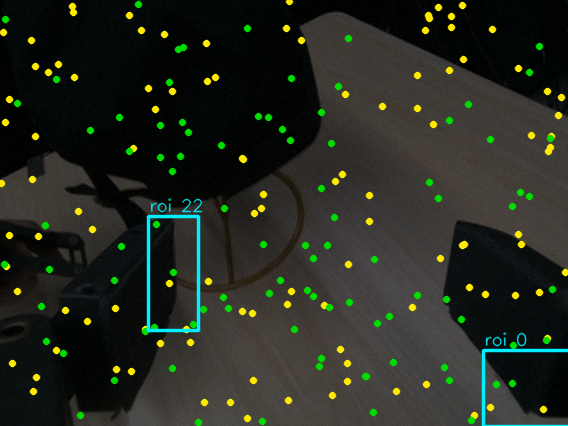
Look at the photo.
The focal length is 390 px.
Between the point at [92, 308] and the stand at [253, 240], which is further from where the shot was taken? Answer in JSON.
{"value": "stand at [253, 240]"}
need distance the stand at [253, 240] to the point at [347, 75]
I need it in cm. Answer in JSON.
{"value_cm": 26.9}
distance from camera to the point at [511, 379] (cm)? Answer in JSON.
{"value_cm": 7.7}
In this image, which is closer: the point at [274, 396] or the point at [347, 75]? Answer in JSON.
{"value": "point at [274, 396]"}
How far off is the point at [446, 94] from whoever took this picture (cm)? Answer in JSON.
{"value_cm": 44.3}
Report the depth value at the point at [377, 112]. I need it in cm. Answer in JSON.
{"value_cm": 44.7}
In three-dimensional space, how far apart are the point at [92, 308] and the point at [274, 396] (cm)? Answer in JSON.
{"value_cm": 25.0}
